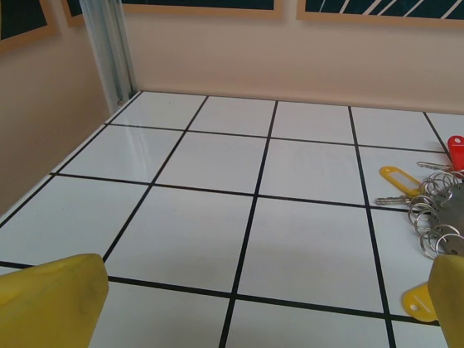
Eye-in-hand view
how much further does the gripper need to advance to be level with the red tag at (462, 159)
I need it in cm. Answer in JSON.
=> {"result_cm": 22.4}
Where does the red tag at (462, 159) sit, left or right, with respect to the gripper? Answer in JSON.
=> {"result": "right"}
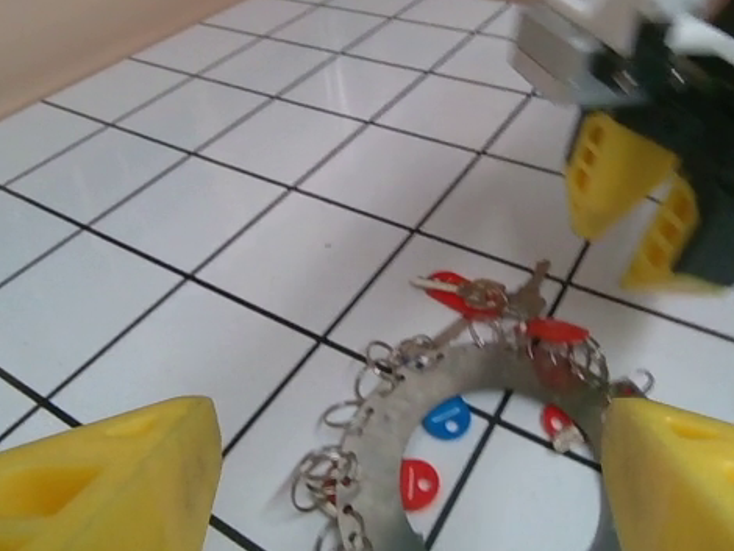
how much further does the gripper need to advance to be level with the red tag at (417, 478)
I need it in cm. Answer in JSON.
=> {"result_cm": 11.4}
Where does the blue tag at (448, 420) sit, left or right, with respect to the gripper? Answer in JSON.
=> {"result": "right"}
